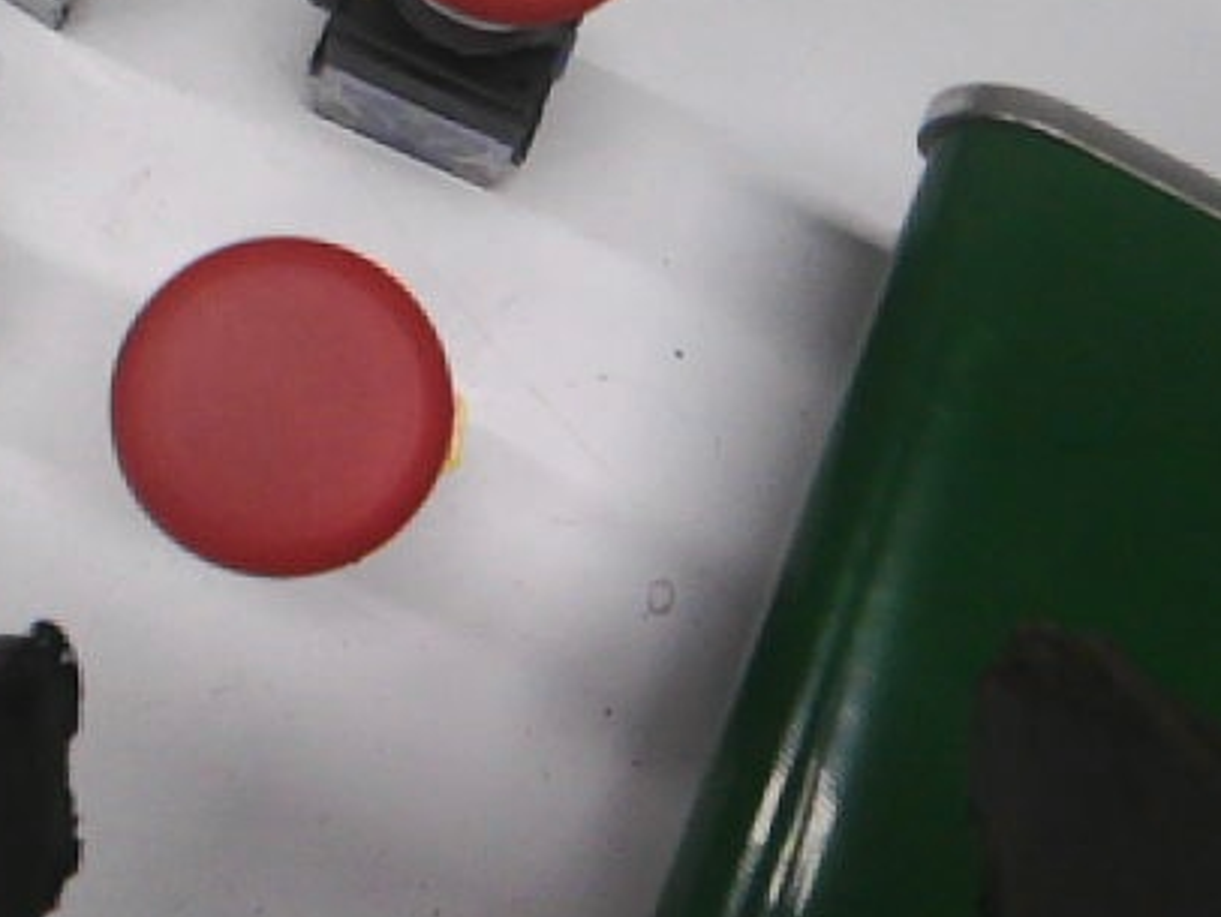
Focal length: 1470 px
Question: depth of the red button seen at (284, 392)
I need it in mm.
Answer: about 165 millimetres

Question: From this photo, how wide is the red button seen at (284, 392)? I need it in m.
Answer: about 0.04 metres

